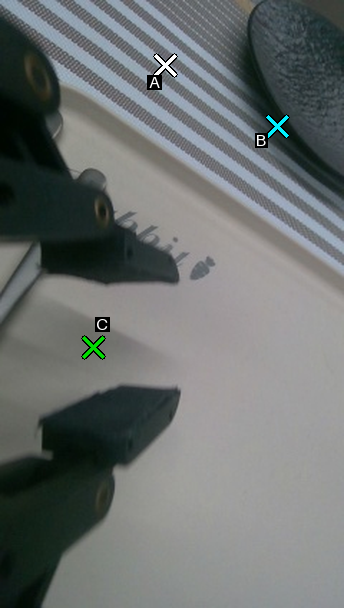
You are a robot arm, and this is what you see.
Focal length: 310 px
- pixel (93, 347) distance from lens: 13.1 cm
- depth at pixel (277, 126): 25.1 cm
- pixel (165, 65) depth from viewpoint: 21.4 cm
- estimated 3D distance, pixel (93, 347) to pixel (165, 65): 20.4 cm
